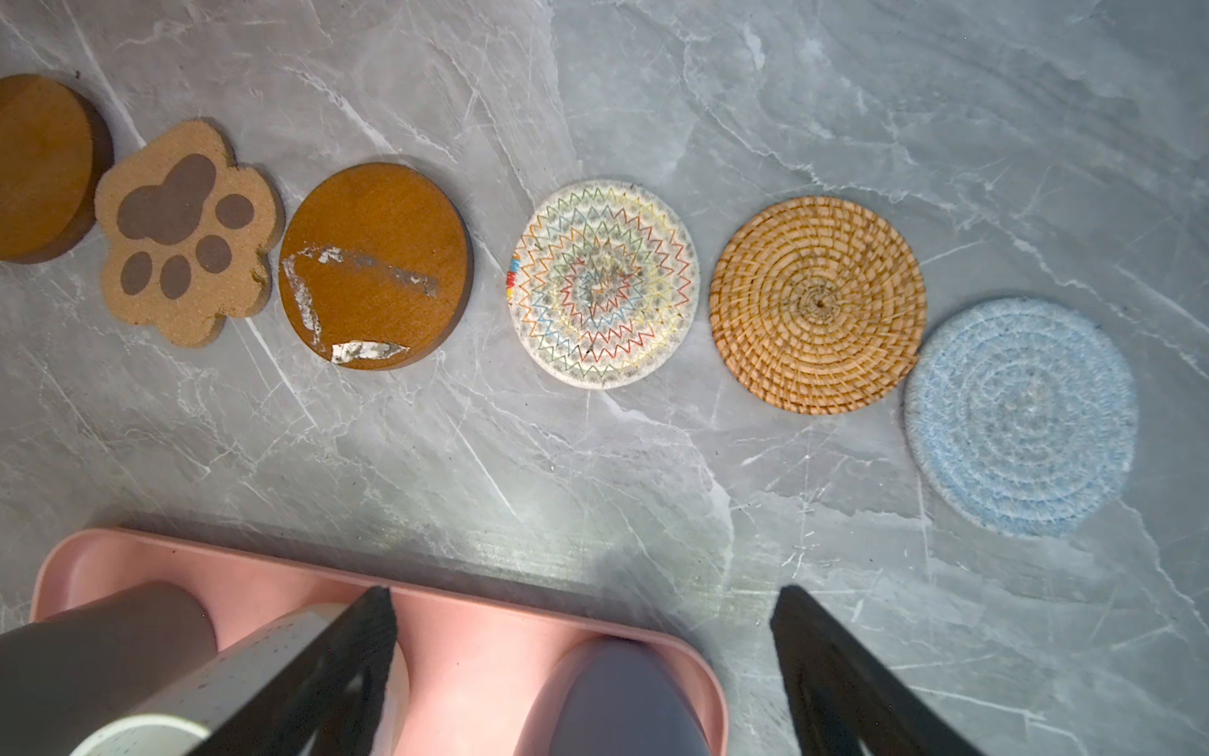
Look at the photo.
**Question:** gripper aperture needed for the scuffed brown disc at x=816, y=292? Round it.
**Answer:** 0.11 meters

